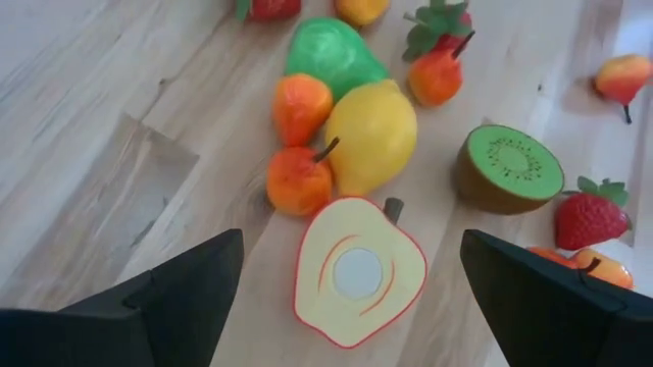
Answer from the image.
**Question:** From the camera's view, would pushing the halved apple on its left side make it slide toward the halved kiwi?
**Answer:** yes

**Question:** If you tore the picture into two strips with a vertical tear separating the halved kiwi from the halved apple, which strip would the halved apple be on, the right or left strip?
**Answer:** left

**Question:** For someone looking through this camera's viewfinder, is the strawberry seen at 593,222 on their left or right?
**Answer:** right

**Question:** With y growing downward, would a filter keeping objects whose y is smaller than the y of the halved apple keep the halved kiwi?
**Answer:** yes

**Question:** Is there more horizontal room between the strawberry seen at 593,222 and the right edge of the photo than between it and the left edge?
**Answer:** no

